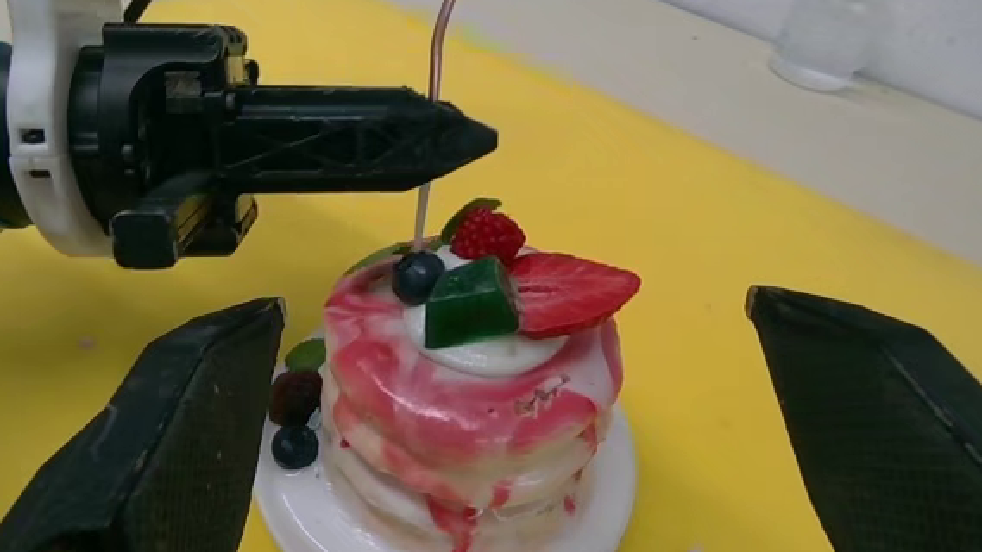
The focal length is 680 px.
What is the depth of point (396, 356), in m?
0.166
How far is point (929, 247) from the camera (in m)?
0.390
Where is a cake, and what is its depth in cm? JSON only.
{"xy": [472, 371], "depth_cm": 16.2}
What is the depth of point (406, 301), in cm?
17.3
